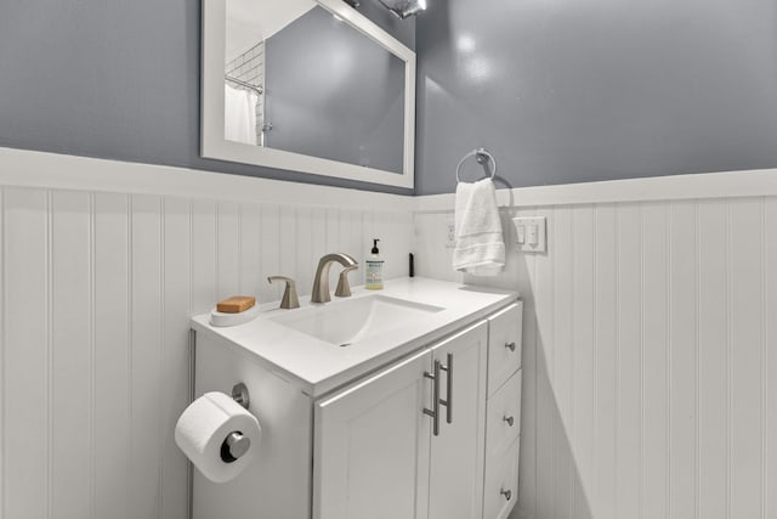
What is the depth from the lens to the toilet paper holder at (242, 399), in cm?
55.3
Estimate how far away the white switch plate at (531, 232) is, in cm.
118.2
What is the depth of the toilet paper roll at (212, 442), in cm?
54.4
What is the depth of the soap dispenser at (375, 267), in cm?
122.1
